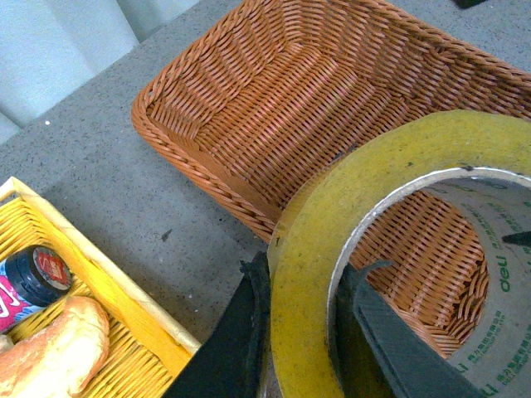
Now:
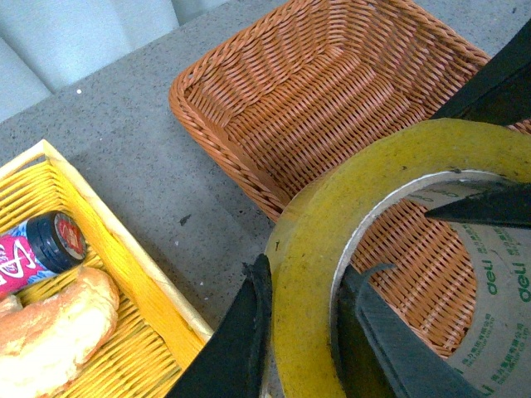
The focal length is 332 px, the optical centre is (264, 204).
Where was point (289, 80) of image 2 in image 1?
[253, 82]
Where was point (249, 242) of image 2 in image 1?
[232, 248]
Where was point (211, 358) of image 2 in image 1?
on the gripper
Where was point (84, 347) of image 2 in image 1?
[77, 377]
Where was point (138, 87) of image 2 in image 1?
[106, 110]
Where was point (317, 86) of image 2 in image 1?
[281, 84]
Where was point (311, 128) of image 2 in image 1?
[280, 127]
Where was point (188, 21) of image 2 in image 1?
[147, 37]
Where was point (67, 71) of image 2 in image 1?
[33, 104]
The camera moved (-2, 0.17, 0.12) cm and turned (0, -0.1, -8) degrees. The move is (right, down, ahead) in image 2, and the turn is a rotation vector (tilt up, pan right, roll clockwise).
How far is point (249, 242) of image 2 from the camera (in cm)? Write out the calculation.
In image 1: (232, 248)
Lens distortion: small
Without the rotation = (232, 248) rotated by (0, 0.1, 8) degrees = (227, 243)
Parallax in x = 227 - 249 = -22 px
Pixels from centre = 227 - 264 = -37 px
Depth = (focal length * move right - pixels from centre * move ahead) / parallax = (332 * (-2) - (-37) * 0.12) / (-22) = (-664 - (-4.44)) / (-22) = -659.56 / (-22) = 30.0 cm
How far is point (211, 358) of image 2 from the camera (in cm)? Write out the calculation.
In image 1: it moves with the camera, so can't triangulate
Depth: about 6.1 cm
